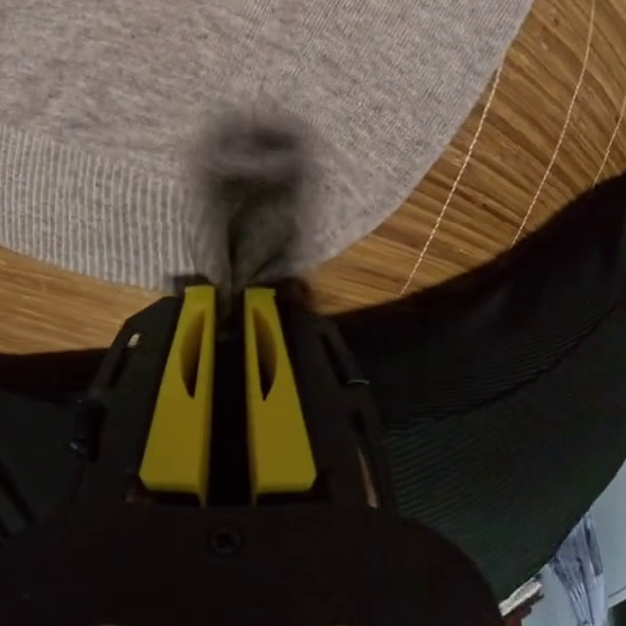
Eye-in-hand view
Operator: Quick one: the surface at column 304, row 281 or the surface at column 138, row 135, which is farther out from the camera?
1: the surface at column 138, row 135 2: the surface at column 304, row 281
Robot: 2
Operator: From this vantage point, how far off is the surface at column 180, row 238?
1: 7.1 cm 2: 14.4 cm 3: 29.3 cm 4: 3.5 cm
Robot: 2
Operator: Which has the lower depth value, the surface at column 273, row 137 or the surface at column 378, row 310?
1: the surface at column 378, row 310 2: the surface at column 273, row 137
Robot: 2
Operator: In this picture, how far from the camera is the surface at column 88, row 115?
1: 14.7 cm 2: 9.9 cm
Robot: 2
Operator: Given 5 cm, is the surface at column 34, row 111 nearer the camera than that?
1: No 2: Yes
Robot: 1
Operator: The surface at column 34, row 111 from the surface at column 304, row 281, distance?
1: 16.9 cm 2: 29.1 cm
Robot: 1
